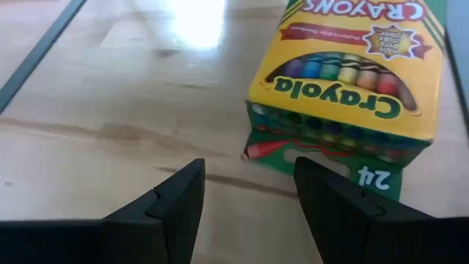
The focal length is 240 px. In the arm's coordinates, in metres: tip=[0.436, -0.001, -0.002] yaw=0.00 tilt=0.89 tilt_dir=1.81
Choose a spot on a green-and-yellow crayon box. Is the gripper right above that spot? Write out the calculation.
Green-and-yellow crayon box: pixel (344, 90)
Going straight down, the gripper lands at: (259, 178)
Error right in the image ≈ 0.041 m
Error up in the image ≈ 0.026 m
Image right, in the arm's axes = (cos(yaw), sin(yaw)) = (cos(0.00), sin(0.00)) = (1.000, 0.000)
Image up, in the arm's axes = (-sin(yaw), cos(yaw)) = (0.000, 1.000)
Move = error right × image right + error up × image up = 0.041 × (1.000, 0.000) + 0.026 × (0.000, 1.000) = (0.041, 0.026) m
Goal = tip + move = (0.436, -0.001) + (0.041, 0.026) = (0.477, 0.025) m
Length of the move = √(0.041² + 0.026²) = 0.049 m
Lined up (within 0.02 m)? 0.049 ≥ 0.02, so no
